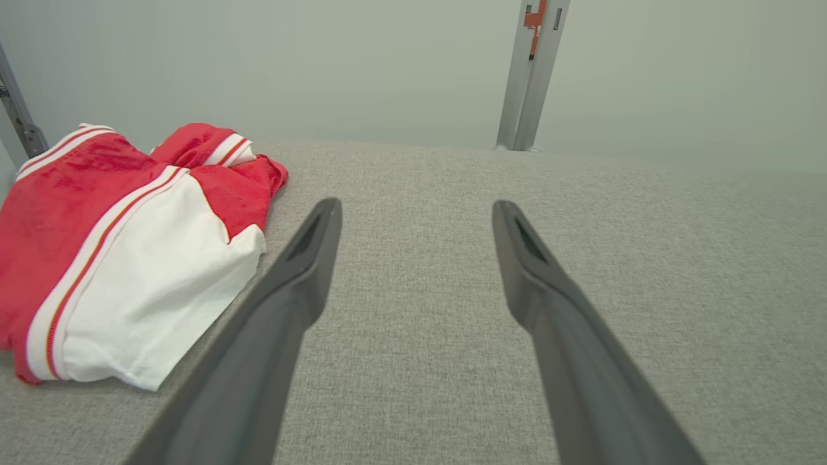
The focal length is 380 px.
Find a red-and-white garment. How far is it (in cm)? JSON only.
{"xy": [102, 266], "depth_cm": 20.8}
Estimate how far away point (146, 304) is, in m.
0.194
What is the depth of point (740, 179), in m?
0.419
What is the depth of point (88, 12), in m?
0.655
